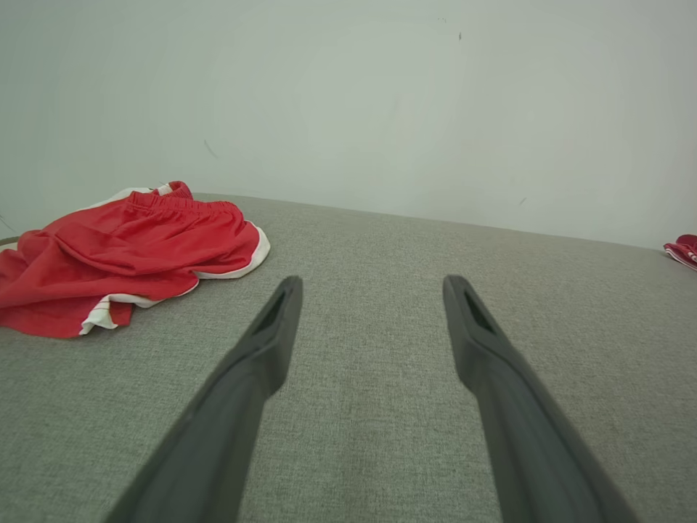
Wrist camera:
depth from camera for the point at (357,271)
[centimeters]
32.6 centimeters

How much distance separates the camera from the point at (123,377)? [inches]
8.7 inches

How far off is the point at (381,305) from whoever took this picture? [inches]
11.3 inches

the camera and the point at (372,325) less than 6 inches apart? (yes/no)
no

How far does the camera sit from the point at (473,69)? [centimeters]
52.5 centimeters

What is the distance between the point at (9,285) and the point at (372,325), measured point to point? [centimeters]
24.7 centimeters

